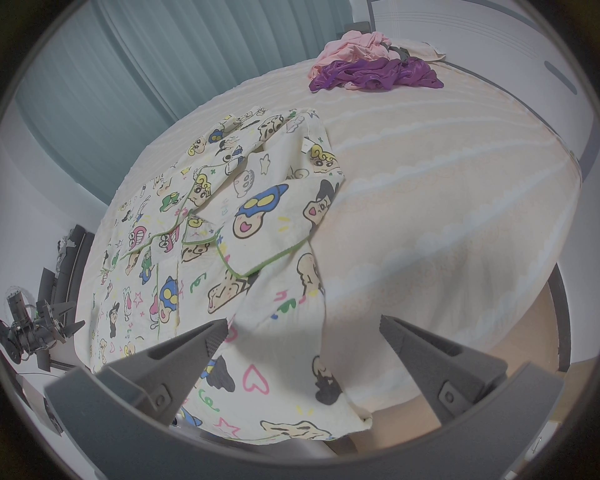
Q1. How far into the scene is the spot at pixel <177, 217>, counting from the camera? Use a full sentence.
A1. The estimated depth of the spot at pixel <177, 217> from the camera is 19.0 centimetres.

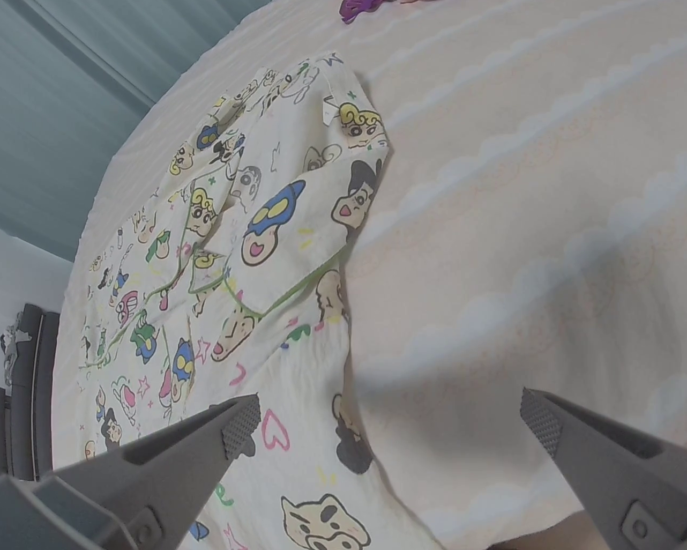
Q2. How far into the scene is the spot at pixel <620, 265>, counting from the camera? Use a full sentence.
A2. The estimated depth of the spot at pixel <620, 265> from the camera is 8.6 centimetres.

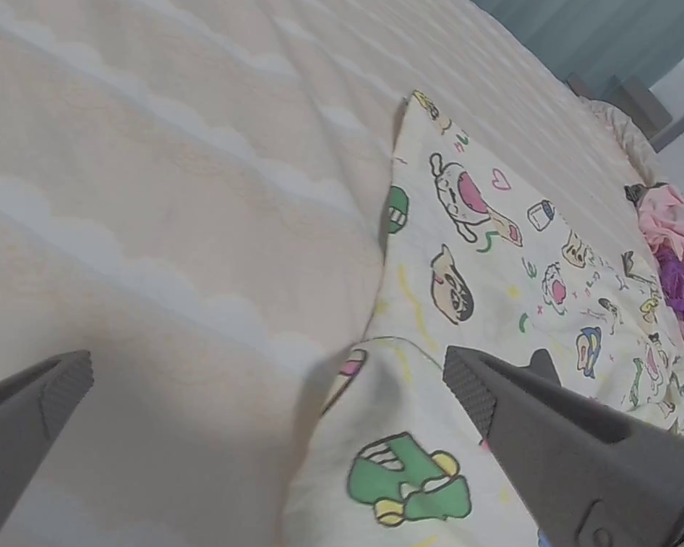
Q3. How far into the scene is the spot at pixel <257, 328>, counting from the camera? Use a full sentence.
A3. The estimated depth of the spot at pixel <257, 328> from the camera is 13.5 centimetres.

